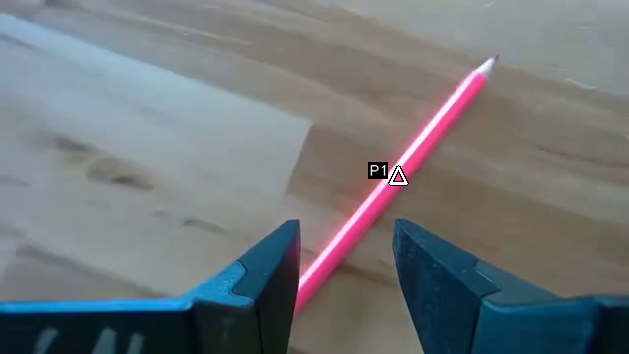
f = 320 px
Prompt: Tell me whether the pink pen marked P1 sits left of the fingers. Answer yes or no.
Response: no

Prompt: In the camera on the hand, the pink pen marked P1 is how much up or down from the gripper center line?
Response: up: 9 millimetres

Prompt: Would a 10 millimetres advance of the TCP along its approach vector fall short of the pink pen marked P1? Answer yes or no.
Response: yes

